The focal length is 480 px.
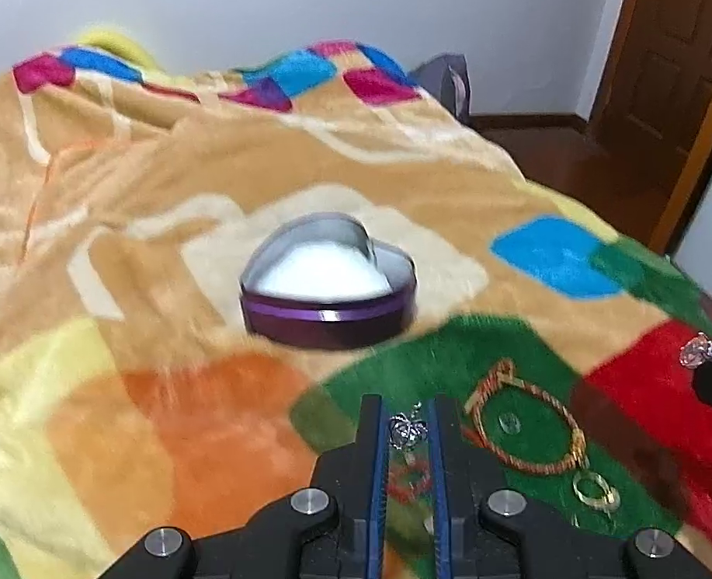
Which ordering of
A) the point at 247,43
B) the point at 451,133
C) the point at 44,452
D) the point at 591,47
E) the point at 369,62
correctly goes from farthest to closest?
the point at 591,47 → the point at 247,43 → the point at 369,62 → the point at 451,133 → the point at 44,452

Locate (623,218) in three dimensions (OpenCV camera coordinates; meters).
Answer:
(0.993, -0.268, 1.569)

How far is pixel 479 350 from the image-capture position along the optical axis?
260mm

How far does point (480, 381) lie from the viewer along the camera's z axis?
0.244 meters

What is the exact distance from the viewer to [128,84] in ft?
1.858

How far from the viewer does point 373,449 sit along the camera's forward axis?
0.096m

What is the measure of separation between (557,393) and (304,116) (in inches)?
24.25

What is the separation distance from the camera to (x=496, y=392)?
238 mm

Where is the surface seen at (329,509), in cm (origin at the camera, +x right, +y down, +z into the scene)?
(-0.5, 3.8, 7.7)

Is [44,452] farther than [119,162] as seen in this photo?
No

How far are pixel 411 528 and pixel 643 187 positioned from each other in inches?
81.43

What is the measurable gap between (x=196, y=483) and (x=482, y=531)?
13.0 cm

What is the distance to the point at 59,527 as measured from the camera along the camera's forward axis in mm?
145

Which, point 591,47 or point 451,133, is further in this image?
point 591,47

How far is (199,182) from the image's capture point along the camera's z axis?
368 millimetres

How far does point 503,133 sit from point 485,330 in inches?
77.31

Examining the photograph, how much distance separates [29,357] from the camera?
0.699 ft
